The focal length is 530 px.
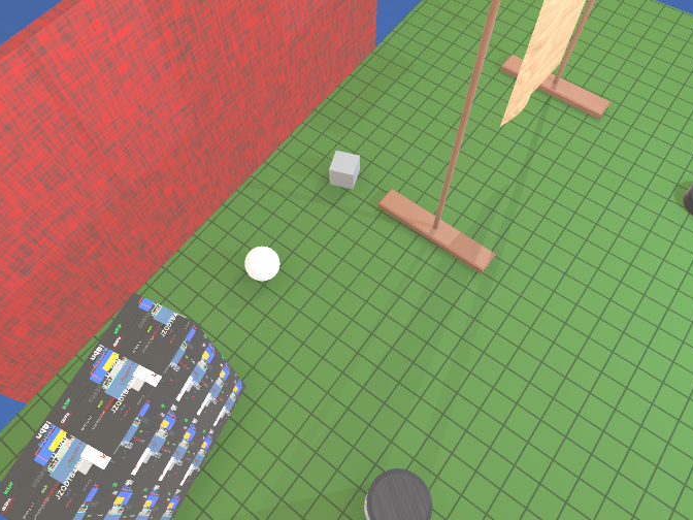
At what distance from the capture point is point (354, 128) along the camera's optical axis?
76.8 centimetres

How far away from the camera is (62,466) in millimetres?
363

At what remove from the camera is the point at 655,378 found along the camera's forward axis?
23.70 inches

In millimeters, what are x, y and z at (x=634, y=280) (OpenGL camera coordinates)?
(349, -24, -655)

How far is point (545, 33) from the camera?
51.5 centimetres

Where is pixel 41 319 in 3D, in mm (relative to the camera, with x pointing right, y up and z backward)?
(-520, -101, -882)

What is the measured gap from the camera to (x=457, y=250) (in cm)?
66.3

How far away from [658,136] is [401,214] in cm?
38.4

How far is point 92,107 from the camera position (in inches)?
29.03

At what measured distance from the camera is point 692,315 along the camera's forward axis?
634 millimetres

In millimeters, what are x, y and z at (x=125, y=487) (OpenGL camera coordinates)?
(-173, -177, -406)

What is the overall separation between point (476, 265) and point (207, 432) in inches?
14.41

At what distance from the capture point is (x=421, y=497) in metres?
0.427

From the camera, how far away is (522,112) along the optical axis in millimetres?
775

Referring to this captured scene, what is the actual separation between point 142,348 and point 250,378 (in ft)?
0.728

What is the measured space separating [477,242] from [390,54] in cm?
35.7
